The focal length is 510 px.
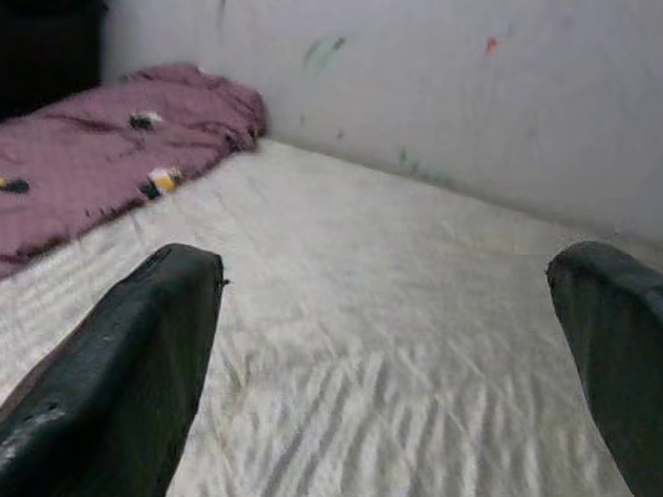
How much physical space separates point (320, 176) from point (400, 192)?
0.197 metres

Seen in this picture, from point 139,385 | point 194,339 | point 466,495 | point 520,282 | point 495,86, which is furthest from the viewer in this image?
point 495,86

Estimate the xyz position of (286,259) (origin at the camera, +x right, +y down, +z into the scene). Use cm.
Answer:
(-7.6, 1.8, 88.1)

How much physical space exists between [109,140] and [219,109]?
282mm

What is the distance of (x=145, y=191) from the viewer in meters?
0.987

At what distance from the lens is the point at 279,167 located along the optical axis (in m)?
1.232

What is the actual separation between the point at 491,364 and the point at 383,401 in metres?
0.192

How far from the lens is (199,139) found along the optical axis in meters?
1.197

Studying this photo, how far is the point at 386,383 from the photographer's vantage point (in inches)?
26.05

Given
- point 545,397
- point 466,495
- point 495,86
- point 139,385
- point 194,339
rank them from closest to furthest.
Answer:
1. point 139,385
2. point 194,339
3. point 466,495
4. point 545,397
5. point 495,86

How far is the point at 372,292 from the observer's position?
2.743ft

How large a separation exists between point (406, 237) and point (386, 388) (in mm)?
431

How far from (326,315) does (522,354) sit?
0.983ft

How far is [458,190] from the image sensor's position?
1.308 meters

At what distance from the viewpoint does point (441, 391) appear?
2.188 ft

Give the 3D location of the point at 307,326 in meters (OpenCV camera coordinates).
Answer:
(-0.033, 0.110, 0.733)

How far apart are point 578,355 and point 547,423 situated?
2.072 feet

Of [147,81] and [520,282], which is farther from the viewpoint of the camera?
[147,81]

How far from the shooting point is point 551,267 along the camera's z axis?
4.24 inches

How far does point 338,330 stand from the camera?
2.425 ft

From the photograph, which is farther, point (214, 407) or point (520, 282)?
point (520, 282)

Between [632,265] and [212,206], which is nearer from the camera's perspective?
[632,265]

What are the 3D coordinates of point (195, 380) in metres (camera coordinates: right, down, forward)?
(-0.024, 0.023, 0.093)
